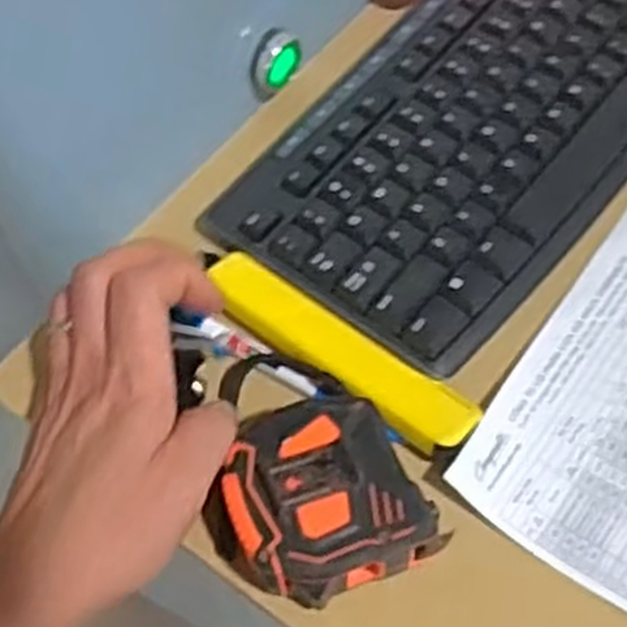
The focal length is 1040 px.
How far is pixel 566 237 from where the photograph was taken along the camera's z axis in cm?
49.1

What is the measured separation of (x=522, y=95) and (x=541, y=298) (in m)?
0.108

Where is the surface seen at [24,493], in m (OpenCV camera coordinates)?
(-0.112, 0.070, 0.401)

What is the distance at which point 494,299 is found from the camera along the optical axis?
0.468 meters

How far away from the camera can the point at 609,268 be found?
493mm

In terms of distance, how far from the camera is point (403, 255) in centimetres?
47.9

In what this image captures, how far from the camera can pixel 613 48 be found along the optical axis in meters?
0.536

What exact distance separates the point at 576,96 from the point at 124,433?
28.2 centimetres

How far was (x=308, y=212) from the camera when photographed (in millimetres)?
494

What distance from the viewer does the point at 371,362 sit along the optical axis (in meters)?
0.458

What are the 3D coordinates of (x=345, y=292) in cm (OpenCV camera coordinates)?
(1.5, -0.9, 47.2)

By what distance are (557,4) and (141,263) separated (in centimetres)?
27.5

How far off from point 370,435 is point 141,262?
0.115 m

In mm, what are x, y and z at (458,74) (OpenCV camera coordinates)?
(73, -119, 532)

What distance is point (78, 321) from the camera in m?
0.428

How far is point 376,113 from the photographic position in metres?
0.522

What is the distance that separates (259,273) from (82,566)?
161 mm
